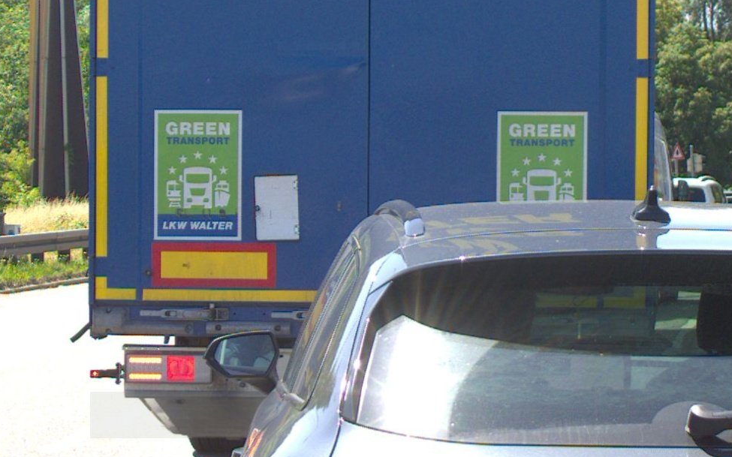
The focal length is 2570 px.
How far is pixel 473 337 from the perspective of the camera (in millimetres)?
4685

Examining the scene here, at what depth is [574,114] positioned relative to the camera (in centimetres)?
1144

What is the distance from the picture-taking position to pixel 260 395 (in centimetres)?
714

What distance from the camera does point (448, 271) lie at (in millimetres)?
4851

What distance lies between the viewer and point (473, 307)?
466 centimetres

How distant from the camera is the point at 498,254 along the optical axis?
199 inches

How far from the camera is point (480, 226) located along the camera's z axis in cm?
581

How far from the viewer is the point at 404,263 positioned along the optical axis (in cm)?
501

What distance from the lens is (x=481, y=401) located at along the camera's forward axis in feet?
14.4
